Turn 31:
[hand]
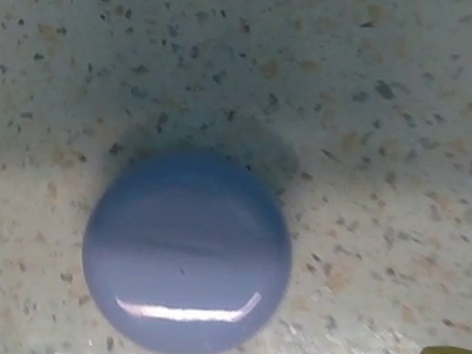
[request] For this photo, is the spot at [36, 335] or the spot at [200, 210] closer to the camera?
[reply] The spot at [200, 210].
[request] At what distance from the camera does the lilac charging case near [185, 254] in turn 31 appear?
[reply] About 12.8 centimeters.
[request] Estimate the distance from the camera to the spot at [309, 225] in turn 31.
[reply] About 14.6 centimeters.
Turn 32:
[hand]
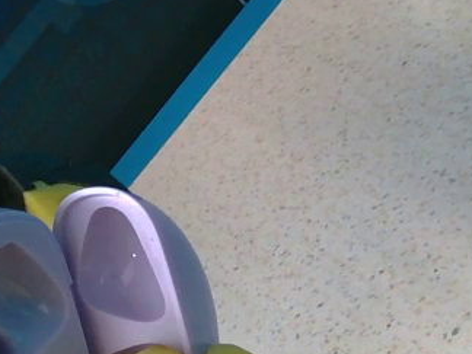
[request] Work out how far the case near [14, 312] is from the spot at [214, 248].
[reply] About 43.2 centimeters.
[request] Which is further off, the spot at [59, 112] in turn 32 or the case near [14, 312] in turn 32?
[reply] The spot at [59, 112] in turn 32.
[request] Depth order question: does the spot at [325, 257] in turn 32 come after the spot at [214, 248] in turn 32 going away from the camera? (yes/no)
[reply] No.
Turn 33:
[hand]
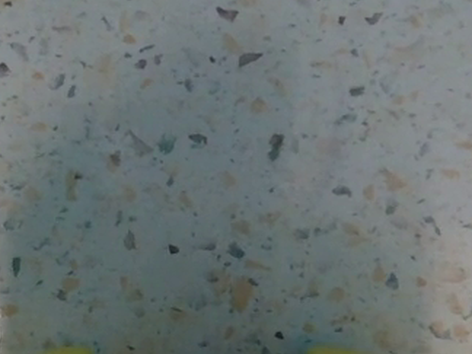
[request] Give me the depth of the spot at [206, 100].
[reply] About 8.8 centimeters.
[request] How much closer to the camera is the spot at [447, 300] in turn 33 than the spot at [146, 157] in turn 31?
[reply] 4.7 centimeters.
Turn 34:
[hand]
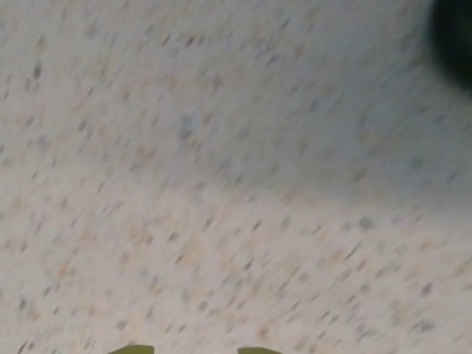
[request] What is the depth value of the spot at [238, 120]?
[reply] About 20.9 centimeters.
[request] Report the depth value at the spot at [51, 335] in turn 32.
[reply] About 8.1 centimeters.
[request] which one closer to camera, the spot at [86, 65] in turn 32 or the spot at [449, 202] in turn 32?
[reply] The spot at [449, 202] in turn 32.
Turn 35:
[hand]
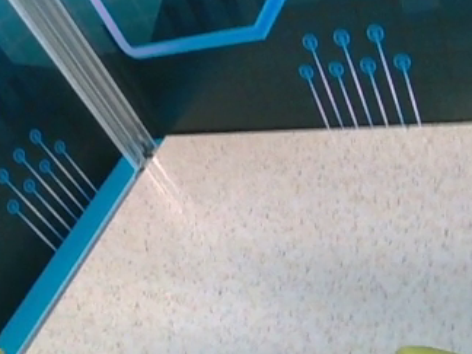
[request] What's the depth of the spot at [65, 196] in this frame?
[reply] About 80.2 centimeters.
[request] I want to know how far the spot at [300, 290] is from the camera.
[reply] About 56.3 centimeters.
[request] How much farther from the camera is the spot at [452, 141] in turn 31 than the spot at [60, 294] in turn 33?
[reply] 5.1 centimeters.
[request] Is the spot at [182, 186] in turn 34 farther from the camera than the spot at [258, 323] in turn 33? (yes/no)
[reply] Yes.
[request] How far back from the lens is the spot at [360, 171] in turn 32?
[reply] About 45.6 centimeters.
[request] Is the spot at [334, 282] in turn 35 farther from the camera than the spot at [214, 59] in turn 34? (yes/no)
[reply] Yes.
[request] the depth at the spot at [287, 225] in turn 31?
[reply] About 14.6 centimeters.
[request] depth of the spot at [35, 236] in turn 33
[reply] About 8.9 centimeters.
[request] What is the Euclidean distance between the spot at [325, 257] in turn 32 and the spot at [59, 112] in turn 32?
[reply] About 38.1 centimeters.
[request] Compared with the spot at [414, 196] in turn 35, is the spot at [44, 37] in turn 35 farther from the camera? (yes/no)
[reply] Yes.
